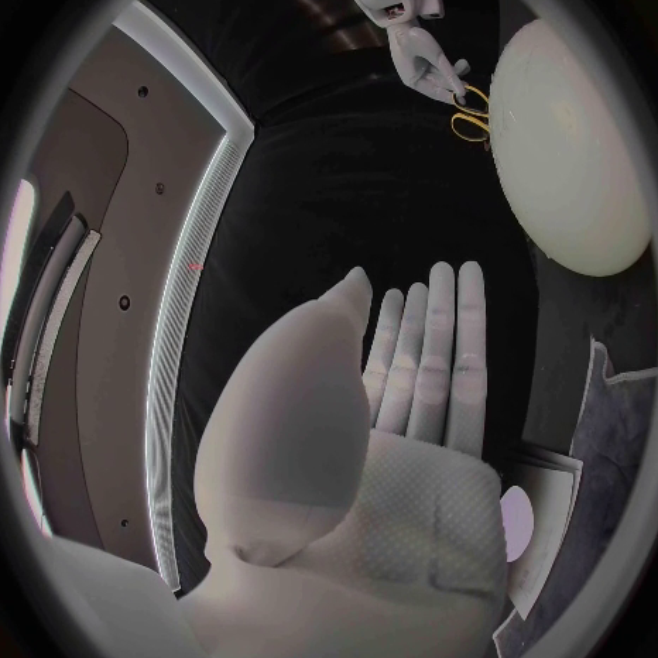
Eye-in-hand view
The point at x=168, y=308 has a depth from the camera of 100 centimeters.
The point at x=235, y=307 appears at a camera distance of 90 centimeters.
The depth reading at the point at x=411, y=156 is 62 centimeters.
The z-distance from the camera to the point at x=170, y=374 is 106 centimeters.
